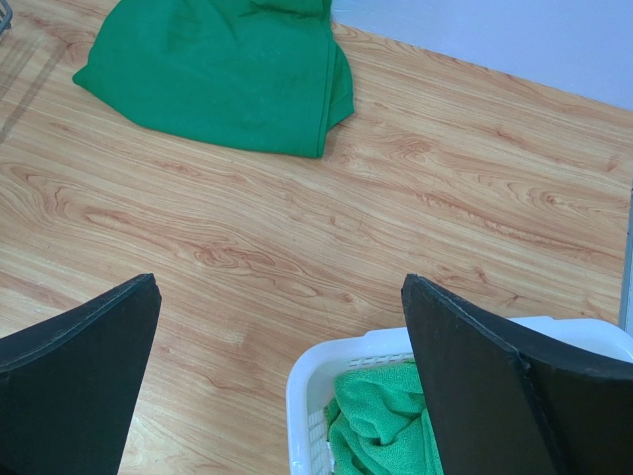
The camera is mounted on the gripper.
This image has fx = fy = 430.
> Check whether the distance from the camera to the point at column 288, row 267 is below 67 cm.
Yes
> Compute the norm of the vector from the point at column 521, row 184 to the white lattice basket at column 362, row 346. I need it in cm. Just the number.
29.7
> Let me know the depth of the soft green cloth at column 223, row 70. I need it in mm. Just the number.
472
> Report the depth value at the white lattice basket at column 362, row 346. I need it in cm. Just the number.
31.1
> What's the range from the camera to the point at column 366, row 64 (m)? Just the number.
0.525
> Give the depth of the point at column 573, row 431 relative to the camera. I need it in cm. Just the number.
6.6
